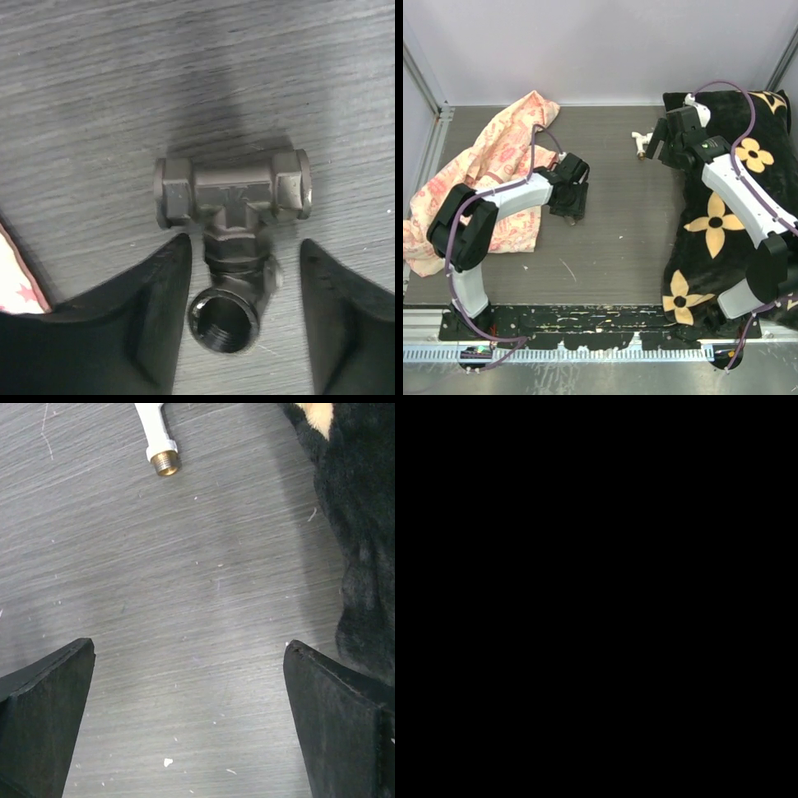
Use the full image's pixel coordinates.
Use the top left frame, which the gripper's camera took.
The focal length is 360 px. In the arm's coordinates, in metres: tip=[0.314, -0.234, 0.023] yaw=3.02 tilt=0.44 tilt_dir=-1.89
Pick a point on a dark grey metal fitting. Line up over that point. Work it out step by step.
Dark grey metal fitting: at (230, 206)
Where the gripper would land: (243, 242)
Gap right in the image: about -0.006 m
Gap up in the image: about 0.026 m
Image right, in the arm's axes = (cos(yaw), sin(yaw)) = (cos(3.02), sin(3.02)) = (-0.993, 0.121)
Image up, in the arm's axes = (-sin(yaw), cos(yaw)) = (-0.121, -0.993)
Move = gap right * image right + gap up * image up = -0.006 * (-0.993, 0.121) + 0.026 * (-0.121, -0.993) = (0.003, -0.027) m
New position = tip + move = (0.314, -0.234) + (0.003, -0.027) = (0.317, -0.261) m
Distance to move = sqrt(0.003^2 + (-0.027)^2) = 0.027 m
Already lined up (within 0.02 m)? 0.027 >= 0.02, so no
